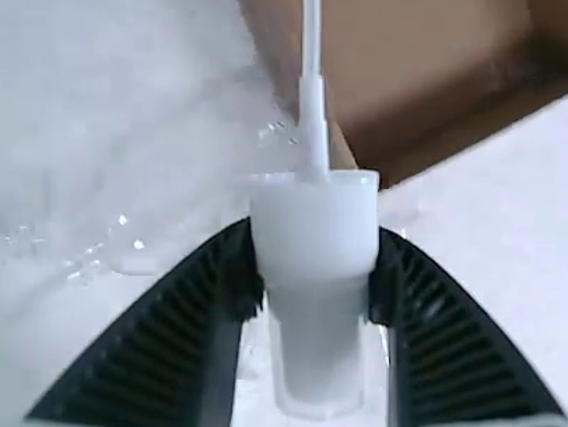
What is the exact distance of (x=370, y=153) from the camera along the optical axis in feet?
1.08

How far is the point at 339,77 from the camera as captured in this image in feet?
1.05

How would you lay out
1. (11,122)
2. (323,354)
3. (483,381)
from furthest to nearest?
(11,122), (323,354), (483,381)

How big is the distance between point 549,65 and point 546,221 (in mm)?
92

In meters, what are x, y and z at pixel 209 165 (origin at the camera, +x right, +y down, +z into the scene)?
(-0.035, -0.022, 0.299)

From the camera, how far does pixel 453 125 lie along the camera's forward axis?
339 millimetres

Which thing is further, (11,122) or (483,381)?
(11,122)

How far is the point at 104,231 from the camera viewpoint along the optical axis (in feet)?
0.96

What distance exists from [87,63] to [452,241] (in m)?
0.21

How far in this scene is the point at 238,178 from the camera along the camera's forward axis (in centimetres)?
30.2

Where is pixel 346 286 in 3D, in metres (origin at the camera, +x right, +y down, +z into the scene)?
(0.012, 0.014, 0.124)

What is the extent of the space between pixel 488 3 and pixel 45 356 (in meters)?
0.29

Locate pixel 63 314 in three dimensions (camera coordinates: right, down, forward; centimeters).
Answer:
(-9.6, 4.3, 29.2)

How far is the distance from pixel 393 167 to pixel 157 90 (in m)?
0.12

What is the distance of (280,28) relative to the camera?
0.874 feet

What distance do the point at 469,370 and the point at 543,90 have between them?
0.919ft

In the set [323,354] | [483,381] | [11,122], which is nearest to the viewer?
[483,381]

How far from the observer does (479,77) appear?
1.125 feet

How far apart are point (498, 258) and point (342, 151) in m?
0.14

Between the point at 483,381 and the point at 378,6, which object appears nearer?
the point at 483,381

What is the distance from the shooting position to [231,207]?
11.95 inches

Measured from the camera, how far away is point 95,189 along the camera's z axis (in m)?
0.29

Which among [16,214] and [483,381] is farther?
[16,214]
